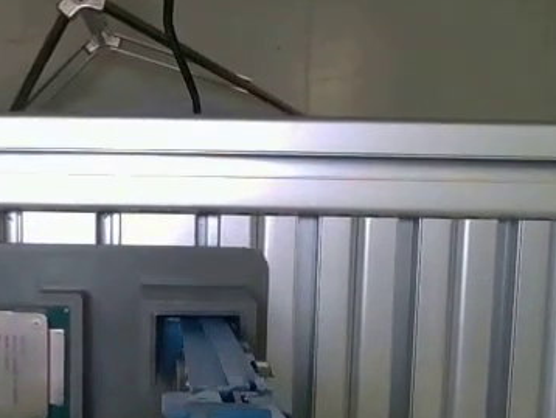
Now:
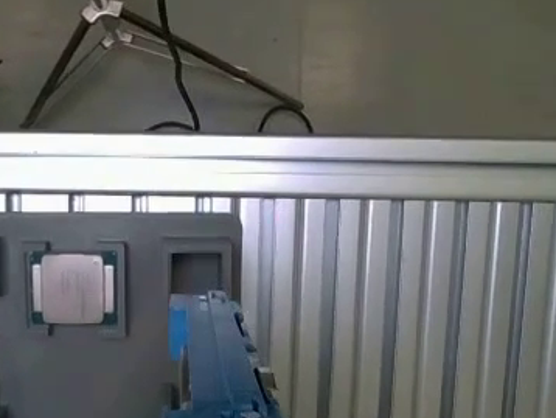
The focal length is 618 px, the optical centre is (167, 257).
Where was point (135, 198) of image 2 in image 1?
[102, 218]
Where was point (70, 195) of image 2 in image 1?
[1, 212]
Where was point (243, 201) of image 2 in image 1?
[268, 227]
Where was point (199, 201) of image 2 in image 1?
[201, 225]
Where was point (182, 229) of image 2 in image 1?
[174, 273]
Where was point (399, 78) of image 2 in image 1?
[421, 94]
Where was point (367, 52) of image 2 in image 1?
[385, 65]
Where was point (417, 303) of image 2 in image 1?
[535, 387]
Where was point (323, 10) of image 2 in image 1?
[336, 18]
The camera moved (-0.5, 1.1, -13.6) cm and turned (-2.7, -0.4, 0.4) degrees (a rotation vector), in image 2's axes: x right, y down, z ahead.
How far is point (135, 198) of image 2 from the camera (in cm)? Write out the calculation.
Match in image 1: (102, 218)
Lens distortion: small
With the camera's turn undone = (102, 218) rotated by (2.7, 0.4, -0.4) degrees = (106, 189)
Shift in x = 106 - 135 = -29 px
Pixels from centre = 106 - 167 = -61 px
Depth = (focal length · move right - pixels from centre · move ahead) / shift = (618 · (-0.5) - (-61) · (-13.6)) / (-29) = (-309 - 829.6) / (-29) = -1138.6 / (-29) = 39.3 cm
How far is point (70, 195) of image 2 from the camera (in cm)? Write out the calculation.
Match in image 1: (1, 212)
Lens distortion: small
With the camera's turn undone = (1, 212) rotated by (2.7, 0.4, -0.4) degrees = (4, 184)
Shift in x = 4 - 70 = -66 px
Pixels from centre = 4 - 167 = -163 px
Depth = (focal length · move right - pixels from centre · move ahead) / shift = (618 · (-0.5) - (-163) · (-13.6)) / (-66) = (-309 - 2216.8) / (-66) = -2525.8 / (-66) = 38.3 cm
